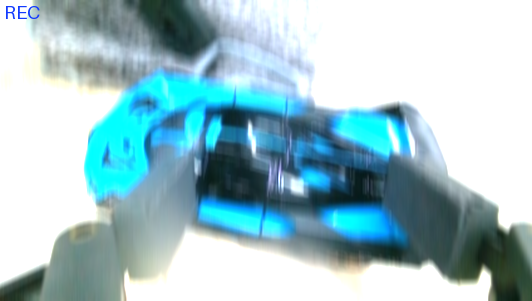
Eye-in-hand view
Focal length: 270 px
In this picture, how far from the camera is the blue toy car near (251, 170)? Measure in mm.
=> around 101 mm
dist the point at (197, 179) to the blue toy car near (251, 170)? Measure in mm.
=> around 20 mm
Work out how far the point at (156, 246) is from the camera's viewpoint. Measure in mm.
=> around 66 mm
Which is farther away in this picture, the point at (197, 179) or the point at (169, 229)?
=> the point at (197, 179)
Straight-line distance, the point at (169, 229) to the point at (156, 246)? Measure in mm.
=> around 7 mm
